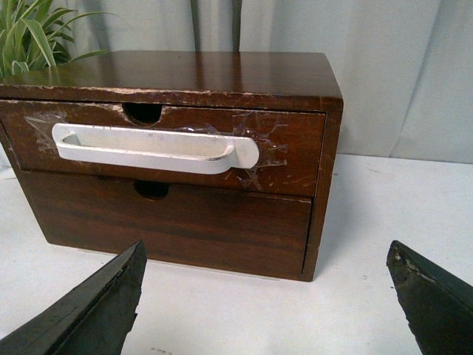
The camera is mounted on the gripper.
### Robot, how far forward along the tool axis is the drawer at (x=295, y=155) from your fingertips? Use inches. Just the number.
6.1

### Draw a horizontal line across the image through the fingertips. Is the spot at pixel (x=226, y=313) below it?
yes

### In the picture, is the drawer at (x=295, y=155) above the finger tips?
yes

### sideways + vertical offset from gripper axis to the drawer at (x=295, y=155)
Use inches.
right 1.7 and down 1.5

